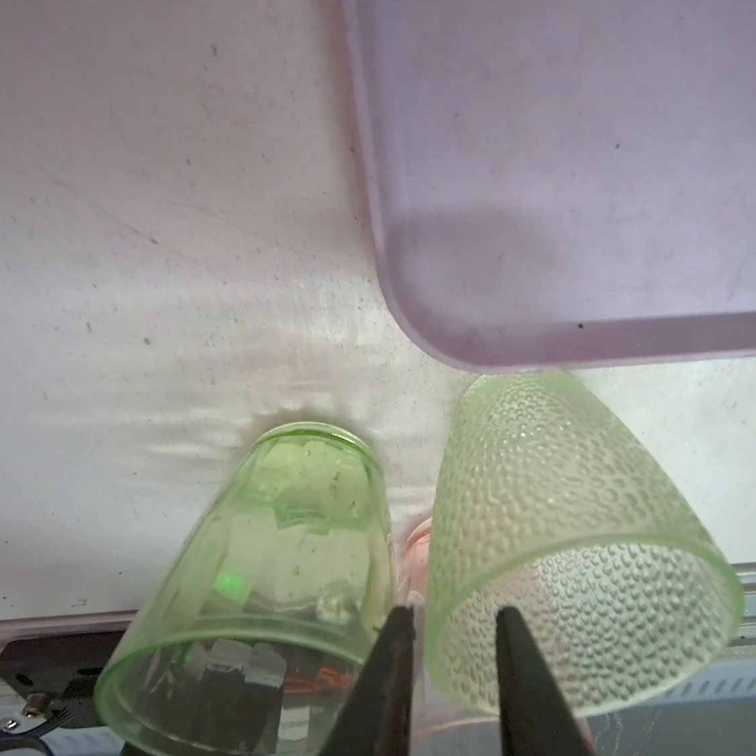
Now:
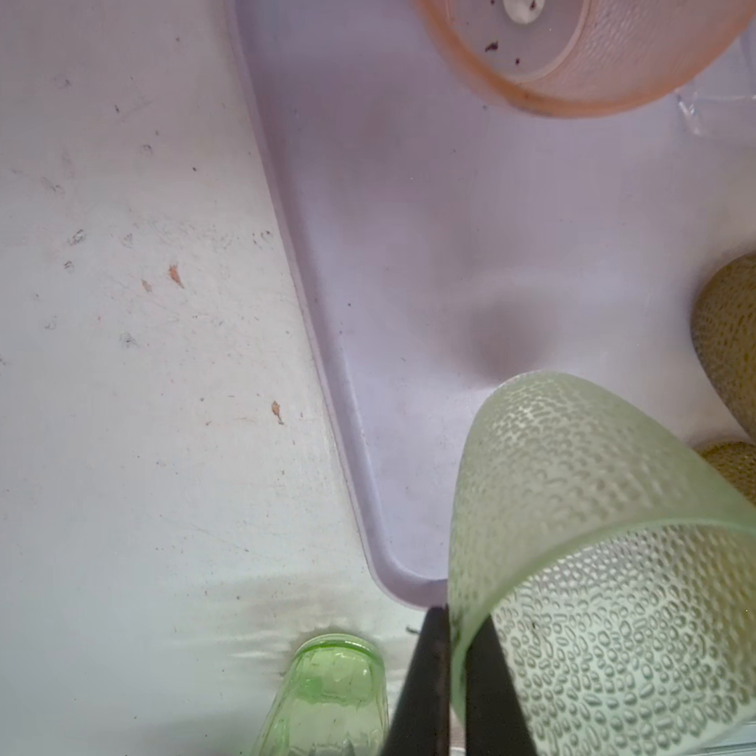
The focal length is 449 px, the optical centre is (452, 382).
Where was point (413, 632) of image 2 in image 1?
[430, 428]
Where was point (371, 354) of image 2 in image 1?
out of view
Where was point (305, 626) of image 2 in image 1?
[263, 405]
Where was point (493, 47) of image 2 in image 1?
out of view
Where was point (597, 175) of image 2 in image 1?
out of view
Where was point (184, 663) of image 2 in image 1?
[70, 458]
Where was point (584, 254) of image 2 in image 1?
out of view
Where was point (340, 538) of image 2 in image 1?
[326, 230]
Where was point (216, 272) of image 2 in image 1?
out of view
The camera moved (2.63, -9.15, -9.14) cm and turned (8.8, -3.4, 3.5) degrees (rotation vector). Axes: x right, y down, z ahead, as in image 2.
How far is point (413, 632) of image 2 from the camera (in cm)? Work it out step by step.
Same point in image 1: (430, 428)
Lens distortion: small, but non-square pixels can throw off triangulation
Depth ≈ 25.6 cm
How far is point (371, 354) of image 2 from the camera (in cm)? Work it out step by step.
Same point in image 1: out of view, so can't triangulate
Depth ≈ 18.3 cm
